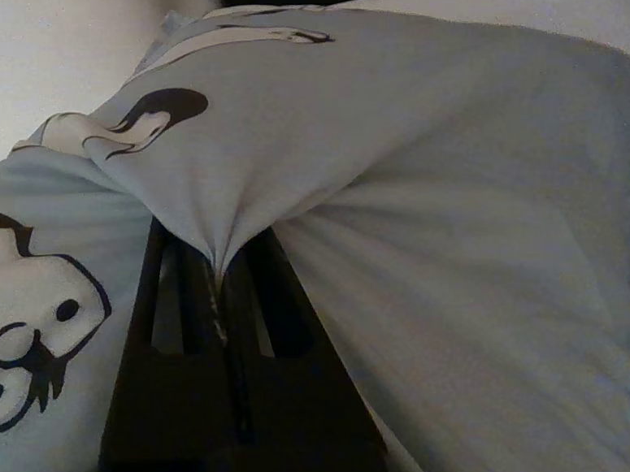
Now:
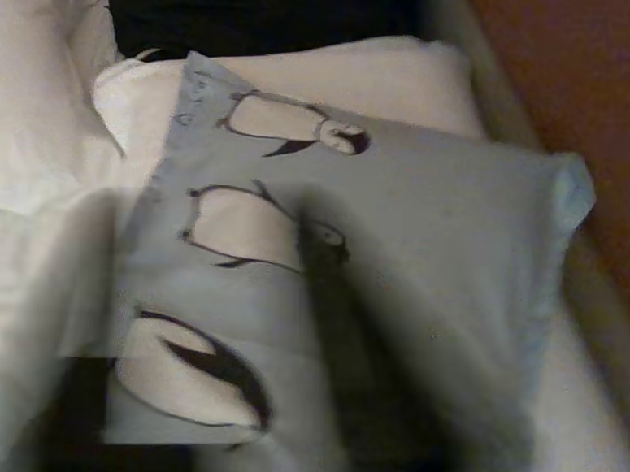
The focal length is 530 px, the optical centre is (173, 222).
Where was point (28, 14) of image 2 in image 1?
out of view
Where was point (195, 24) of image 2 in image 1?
out of view
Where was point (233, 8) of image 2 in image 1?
out of view
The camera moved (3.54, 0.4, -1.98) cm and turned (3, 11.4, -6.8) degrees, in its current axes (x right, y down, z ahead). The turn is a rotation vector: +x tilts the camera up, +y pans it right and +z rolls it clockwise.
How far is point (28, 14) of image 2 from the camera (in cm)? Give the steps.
In image 1: out of view, so can't triangulate
Estimated depth ≈ 69.0 cm
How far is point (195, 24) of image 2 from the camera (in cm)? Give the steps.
In image 1: out of view, so can't triangulate
Estimated depth ≈ 75.5 cm
